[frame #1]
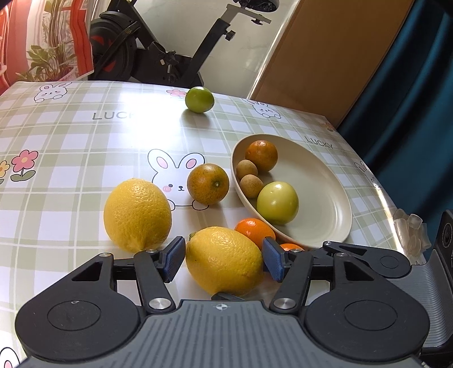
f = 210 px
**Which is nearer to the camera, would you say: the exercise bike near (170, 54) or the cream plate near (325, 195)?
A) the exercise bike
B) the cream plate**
B)

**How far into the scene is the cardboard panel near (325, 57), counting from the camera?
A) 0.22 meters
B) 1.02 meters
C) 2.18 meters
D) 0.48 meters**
D)

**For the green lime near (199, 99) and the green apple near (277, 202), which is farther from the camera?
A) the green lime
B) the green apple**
A)

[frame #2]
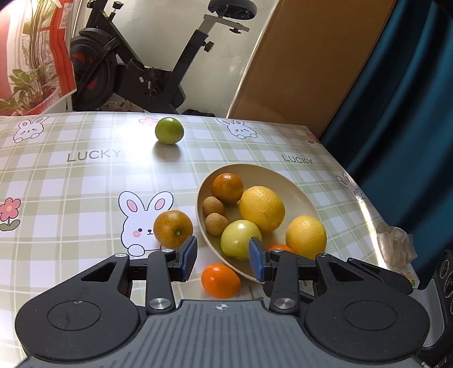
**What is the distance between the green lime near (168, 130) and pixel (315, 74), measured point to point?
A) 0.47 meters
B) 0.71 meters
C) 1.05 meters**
A)

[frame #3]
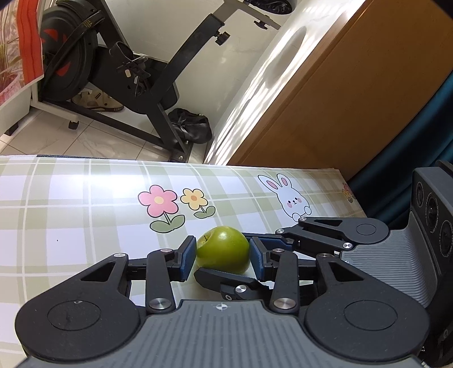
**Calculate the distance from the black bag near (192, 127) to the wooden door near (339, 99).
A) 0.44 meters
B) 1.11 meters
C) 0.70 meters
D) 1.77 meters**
C)

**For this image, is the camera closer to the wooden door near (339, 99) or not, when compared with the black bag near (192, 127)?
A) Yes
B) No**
A)

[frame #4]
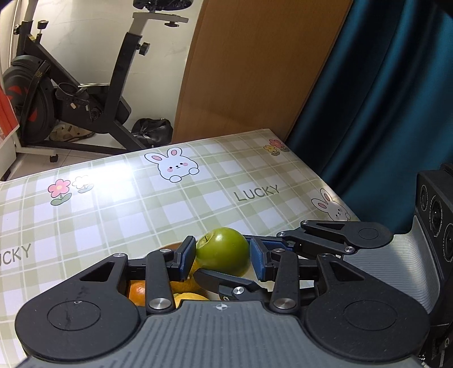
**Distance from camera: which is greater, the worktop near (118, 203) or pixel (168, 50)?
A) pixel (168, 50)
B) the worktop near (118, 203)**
A)

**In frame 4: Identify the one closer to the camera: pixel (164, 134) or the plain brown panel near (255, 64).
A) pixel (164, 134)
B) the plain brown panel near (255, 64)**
B)

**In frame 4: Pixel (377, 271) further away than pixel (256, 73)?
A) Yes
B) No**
B)

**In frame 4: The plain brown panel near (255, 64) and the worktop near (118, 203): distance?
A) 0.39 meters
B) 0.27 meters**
A)

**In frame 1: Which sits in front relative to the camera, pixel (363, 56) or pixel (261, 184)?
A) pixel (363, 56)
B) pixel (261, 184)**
B)

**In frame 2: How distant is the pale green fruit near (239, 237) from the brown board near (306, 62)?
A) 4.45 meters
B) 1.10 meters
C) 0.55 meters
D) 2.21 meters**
C)

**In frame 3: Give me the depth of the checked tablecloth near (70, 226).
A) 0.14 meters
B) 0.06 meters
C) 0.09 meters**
A)

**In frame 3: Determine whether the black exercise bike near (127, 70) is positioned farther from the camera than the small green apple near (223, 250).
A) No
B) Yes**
B)

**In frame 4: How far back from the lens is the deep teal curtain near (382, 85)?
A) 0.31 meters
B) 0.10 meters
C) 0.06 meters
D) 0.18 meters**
A)

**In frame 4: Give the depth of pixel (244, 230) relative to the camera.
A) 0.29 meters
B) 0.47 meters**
A)

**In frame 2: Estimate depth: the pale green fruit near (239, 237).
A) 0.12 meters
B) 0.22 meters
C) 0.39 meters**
B)

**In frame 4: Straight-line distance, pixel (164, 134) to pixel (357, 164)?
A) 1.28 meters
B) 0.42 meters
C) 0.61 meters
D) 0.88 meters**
D)

